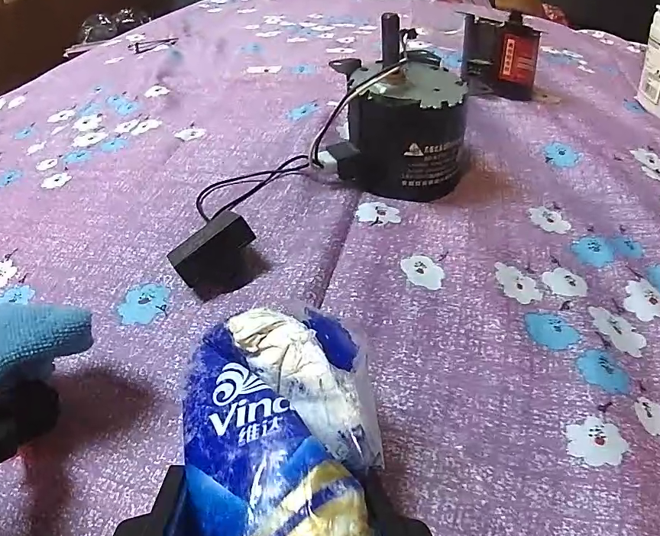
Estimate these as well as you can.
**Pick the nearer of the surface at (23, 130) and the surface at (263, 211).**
surface at (263, 211)

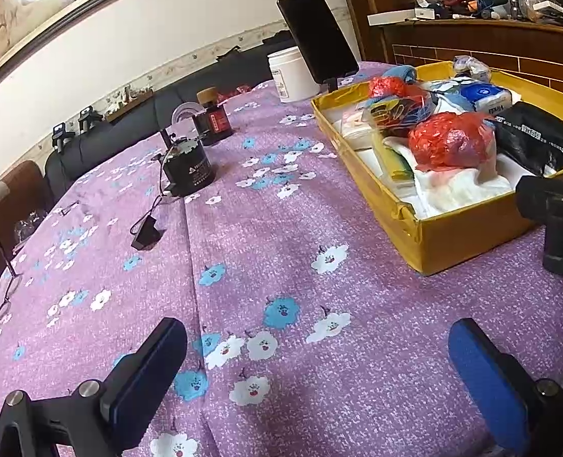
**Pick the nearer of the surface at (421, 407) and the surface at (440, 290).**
surface at (421, 407)

